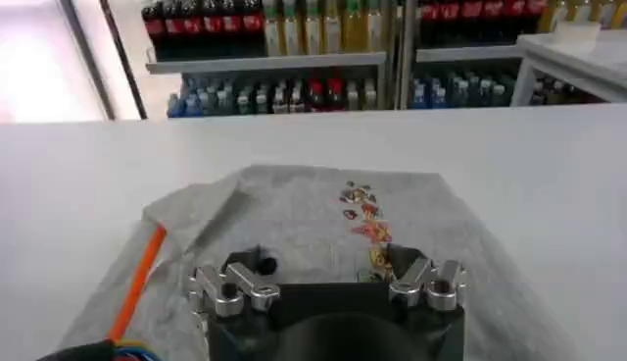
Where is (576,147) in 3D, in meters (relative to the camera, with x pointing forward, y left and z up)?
(0.388, -0.314, 0.047)

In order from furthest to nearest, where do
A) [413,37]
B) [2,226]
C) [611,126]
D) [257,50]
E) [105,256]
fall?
1. [257,50]
2. [413,37]
3. [611,126]
4. [2,226]
5. [105,256]

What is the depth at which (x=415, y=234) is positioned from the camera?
0.275 m

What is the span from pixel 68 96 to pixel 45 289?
88.87 inches

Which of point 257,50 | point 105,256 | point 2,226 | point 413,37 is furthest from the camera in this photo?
point 257,50

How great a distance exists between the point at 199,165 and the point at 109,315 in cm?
21.0

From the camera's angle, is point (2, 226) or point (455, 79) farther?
point (455, 79)

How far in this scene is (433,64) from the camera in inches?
53.24

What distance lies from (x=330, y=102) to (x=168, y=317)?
113.2 centimetres

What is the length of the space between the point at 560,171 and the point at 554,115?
172mm

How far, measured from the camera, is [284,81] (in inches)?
55.46

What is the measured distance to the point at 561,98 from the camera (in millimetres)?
1229

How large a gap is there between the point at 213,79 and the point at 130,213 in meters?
1.264

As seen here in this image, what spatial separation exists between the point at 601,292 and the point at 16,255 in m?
0.463

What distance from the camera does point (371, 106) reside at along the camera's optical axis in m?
1.269

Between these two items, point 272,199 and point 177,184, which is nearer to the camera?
point 272,199

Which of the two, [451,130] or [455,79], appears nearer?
[451,130]

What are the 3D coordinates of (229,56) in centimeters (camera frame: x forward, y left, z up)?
(118.9, 32.2, 47.7)

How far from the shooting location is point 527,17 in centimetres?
110.7

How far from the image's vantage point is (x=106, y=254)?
0.276 m

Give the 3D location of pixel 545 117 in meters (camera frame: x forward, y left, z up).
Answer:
(0.467, -0.332, 0.100)

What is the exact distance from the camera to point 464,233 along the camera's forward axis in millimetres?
274

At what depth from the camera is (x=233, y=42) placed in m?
1.193
